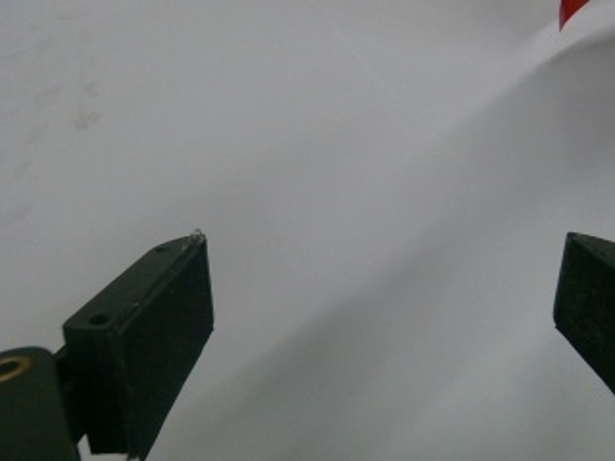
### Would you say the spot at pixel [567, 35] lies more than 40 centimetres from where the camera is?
No.

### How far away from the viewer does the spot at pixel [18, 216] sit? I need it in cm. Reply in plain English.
Looks like 18.1 centimetres.

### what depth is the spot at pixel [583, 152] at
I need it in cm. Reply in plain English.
17.7 centimetres or so.

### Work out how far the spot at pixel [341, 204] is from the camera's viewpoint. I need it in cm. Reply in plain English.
Somewhere near 17.2 centimetres.

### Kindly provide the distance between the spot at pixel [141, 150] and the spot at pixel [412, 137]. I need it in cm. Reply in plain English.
12.3 centimetres or so.

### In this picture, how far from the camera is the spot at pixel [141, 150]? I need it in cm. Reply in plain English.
Roughly 19.5 centimetres from the viewpoint.

